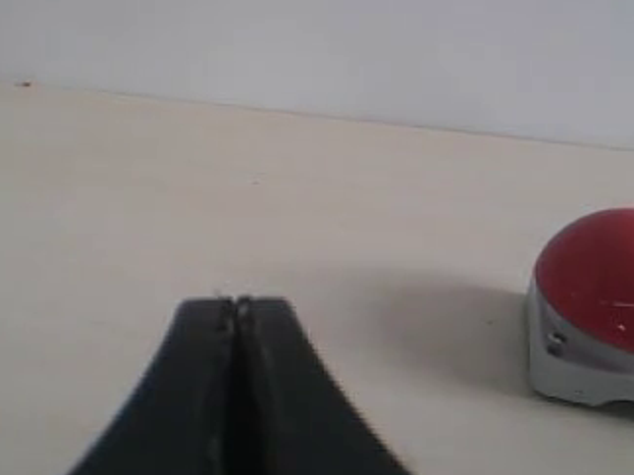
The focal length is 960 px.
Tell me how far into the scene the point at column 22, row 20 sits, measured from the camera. Approximately 673 mm
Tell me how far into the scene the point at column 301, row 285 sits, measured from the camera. Approximately 524 mm
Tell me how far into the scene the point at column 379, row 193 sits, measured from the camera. Approximately 622 mm
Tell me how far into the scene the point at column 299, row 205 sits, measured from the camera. Approximately 597 mm
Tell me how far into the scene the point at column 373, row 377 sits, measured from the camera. Approximately 466 mm
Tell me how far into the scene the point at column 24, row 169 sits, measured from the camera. Approximately 600 mm
